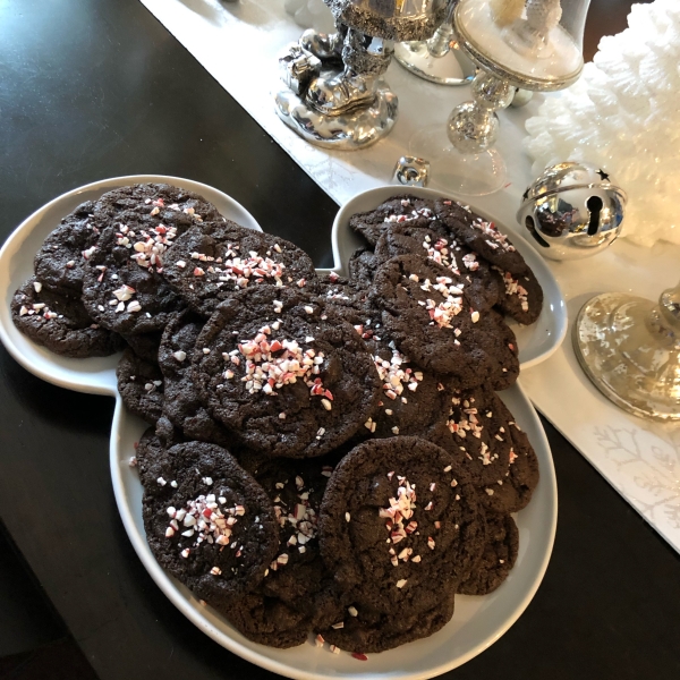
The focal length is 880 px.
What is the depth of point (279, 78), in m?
0.60
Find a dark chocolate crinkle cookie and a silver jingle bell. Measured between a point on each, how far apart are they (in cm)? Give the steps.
Dark chocolate crinkle cookie: at (283, 372), depth ~ 41.4 cm
Silver jingle bell: at (572, 211), depth ~ 52.5 cm
Gap in the image plane ~ 18.9 cm
Depth gap = 52.5 - 41.4 = 11.1 cm
Total distance = sqrt(gap in the image plane**2 + depth gap**2) = sqrt(18.9**2 + 11.1**2) = 21.9 cm
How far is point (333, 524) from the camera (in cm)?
39.5
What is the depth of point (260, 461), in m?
0.41
